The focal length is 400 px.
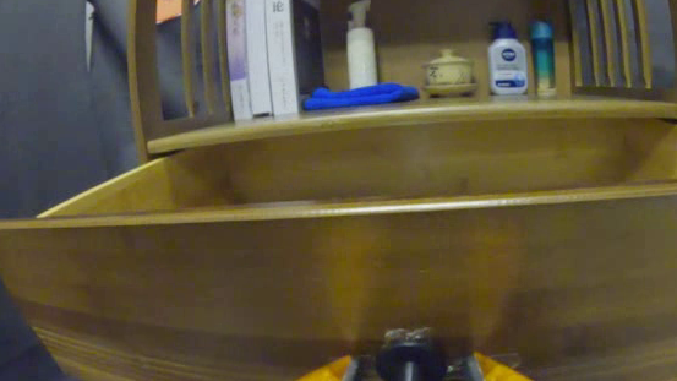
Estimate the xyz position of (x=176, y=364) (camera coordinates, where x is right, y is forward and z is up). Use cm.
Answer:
(-8.0, 15.5, -8.9)

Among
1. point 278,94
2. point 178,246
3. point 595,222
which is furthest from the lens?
point 278,94

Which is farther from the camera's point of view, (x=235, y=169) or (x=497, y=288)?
(x=235, y=169)

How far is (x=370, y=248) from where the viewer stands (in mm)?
123

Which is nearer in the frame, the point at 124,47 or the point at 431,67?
the point at 431,67

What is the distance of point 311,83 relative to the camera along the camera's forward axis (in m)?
0.58

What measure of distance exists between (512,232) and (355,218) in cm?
4.9

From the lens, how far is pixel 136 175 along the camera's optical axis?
318 mm

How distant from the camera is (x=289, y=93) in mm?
518

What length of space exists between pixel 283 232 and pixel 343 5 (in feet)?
2.03

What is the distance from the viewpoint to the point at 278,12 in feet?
1.58

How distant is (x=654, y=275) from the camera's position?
0.344 ft

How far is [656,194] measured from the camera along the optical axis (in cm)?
9.9

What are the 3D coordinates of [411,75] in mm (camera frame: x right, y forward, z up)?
(116, 627, 222)

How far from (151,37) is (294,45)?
0.695ft

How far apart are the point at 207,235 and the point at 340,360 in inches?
2.73

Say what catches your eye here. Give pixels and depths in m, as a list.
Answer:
- teal bottle (544, 56): 0.550 m
- countertop stand upright books (276, 53): 0.503 m
- small lidded pot (448, 72): 0.541 m
- blue cloth (359, 94): 0.517 m
- white spray bottle (361, 47): 0.587 m

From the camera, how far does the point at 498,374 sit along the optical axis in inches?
4.23
